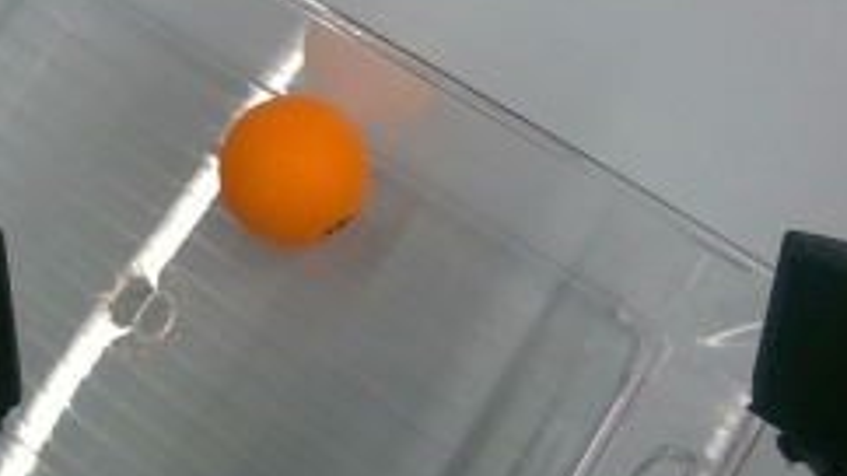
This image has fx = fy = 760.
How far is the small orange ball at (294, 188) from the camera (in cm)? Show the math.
Actual size ≈ 3.8 cm
Endpoints: (294, 96), (294, 243)
Size in the image = 243 − 96 = 147 px
Distance from the camera = focal length × actual size ÷ size in the image = 760 × 3.8 ÷ 147 = 19.6 cm
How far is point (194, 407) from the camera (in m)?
0.22
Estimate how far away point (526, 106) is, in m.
0.23
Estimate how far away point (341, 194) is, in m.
0.19
